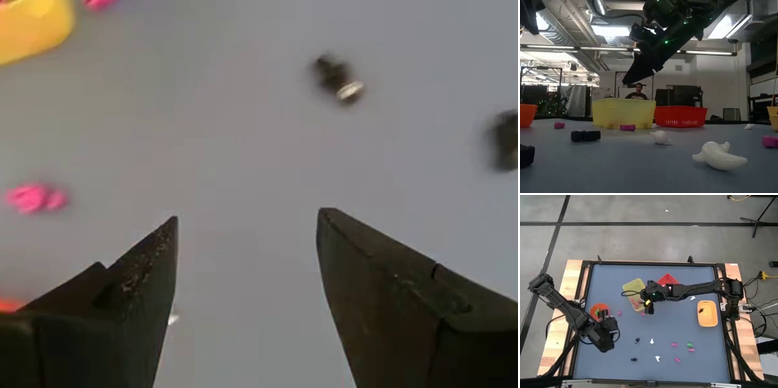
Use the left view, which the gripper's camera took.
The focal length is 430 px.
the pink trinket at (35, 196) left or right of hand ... left
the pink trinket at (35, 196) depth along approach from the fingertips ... 13.6 centimeters
